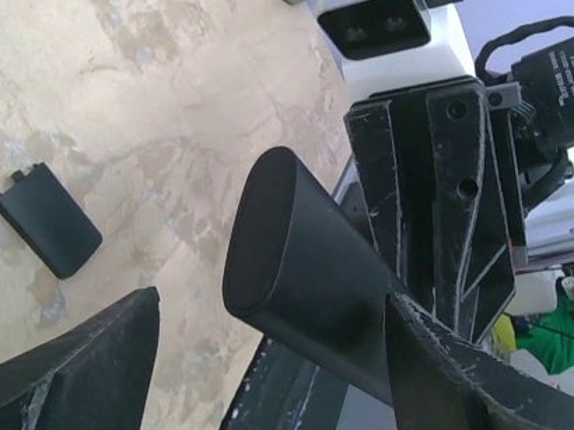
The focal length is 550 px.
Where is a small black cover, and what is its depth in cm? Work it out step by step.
Location: (37, 206)
Endpoints: (12, 177), (86, 260)
Size in pixels = √((86 − 12)² + (260 − 177)²) = 111 px
Physical size ≈ 5.8 cm
Distance from the camera = focal length × physical size ÷ size in pixels = 550 × 5.8 ÷ 111 = 28.7 cm
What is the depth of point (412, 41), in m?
0.242
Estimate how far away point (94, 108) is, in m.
0.347
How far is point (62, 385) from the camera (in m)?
0.086
